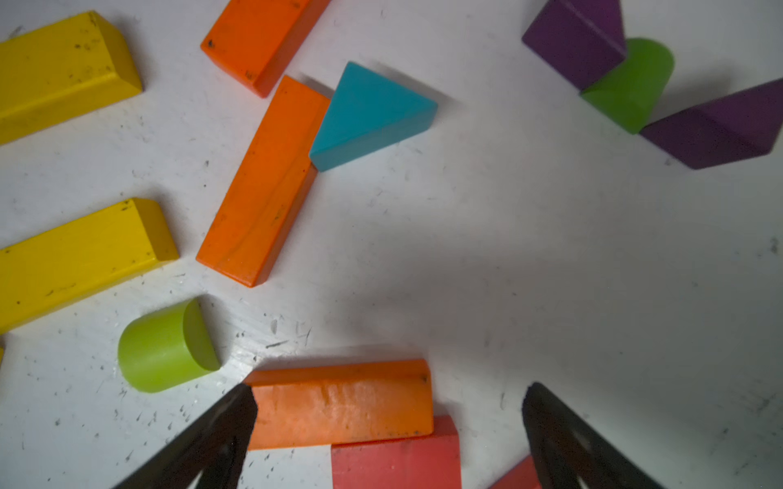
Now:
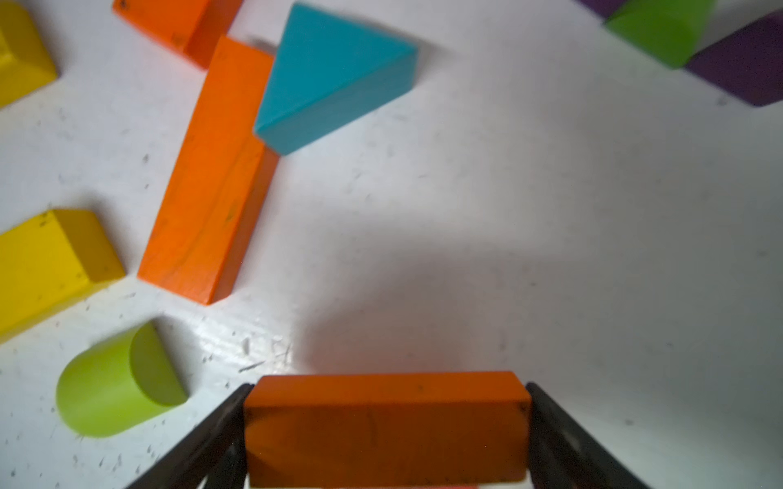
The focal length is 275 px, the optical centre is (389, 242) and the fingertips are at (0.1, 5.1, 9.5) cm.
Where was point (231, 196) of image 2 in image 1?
[280, 200]
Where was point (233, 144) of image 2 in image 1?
[285, 160]
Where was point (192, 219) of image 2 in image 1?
[246, 216]
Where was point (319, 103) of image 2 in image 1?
[360, 138]
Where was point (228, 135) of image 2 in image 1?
[282, 153]
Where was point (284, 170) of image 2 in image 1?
[320, 183]
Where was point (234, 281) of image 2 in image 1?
[270, 270]
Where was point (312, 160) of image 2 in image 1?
[344, 177]
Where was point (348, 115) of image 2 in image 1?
[377, 145]
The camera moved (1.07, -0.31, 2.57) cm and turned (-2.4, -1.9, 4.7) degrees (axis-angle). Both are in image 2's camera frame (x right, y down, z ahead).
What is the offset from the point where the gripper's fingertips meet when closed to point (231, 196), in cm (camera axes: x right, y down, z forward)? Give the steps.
In image 1: (280, 200)
Lens distortion: small
Without the rotation = (280, 200) rotated by (2.4, 1.9, -4.7) degrees = (286, 197)
Parallax in x = 286 − 231 = 55 px
Pixels from centre = 286 − 389 = -103 px
Depth = (focal length × move right − pixels from centre × move ahead) / parallax = (275 × 1.07 − (-103) × 2.57) / 55 = (294.25 − (-264.71)) / 55 = 558.96 / 55 = 10.2 cm
Right of the camera = (x − centre x) × depth / focal length = (231 − 389) × 10.2 / 275 = -5.9 cm
Down from the camera = (y − centre y) × depth / focal length = (196 − 242) × 10.2 / 275 = -1.7 cm
From the fingertips = (right, down, depth) − fingertips = (-5.9, -1.7, 10.2) − (0.1, 5.1, 9.5) = (-6.0, -6.8, 0.7) cm
Between the fingers? no
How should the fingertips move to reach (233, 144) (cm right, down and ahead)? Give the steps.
In image 1: (285, 160)
Lens distortion: small
Without the rotation = (285, 160) rotated by (2.4, 1.9, -4.7) degrees = (287, 157)
Parallax in x = 287 − 233 = 54 px
Pixels from centre = 287 − 389 = -102 px
Depth = (focal length × move right − pixels from centre × move ahead) / parallax = (275 × 1.07 − (-102) × 2.57) / 54 = (294.25 − (-262.14)) / 54 = 556.39 / 54 = 10.3 cm
Right of the camera ≈ -5.9 cm
Down from the camera ≈ -3.4 cm
From the fingertips = (right, down, depth) − fingertips = (-5.9, -3.4, 10.3) − (0.1, 5.1, 9.5) = (-6.0, -8.5, 0.8) cm
Between the fingers? no
